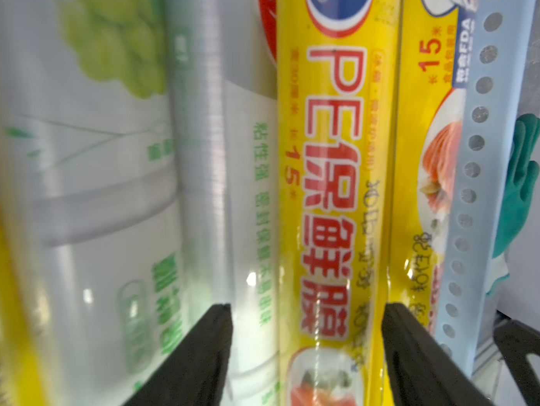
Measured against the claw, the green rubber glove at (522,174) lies right.
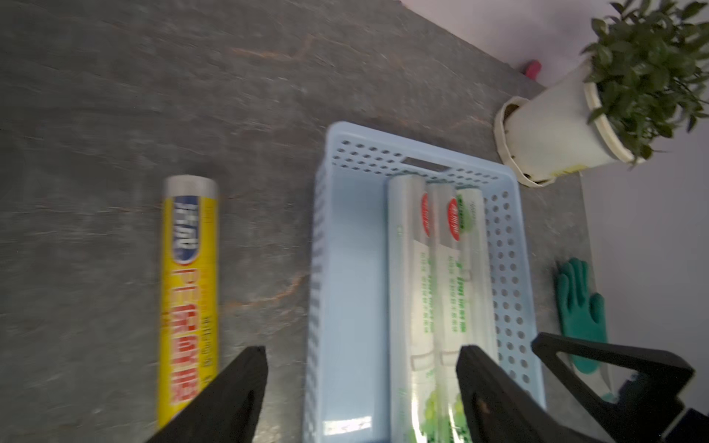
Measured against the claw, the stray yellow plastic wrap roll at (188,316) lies left.
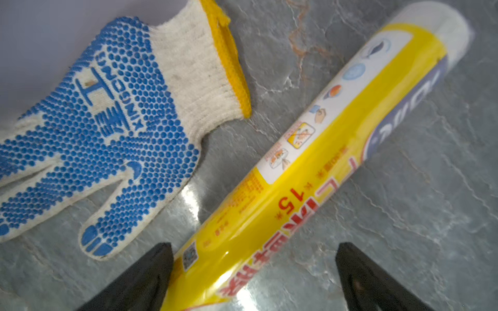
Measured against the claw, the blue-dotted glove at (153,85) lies left.
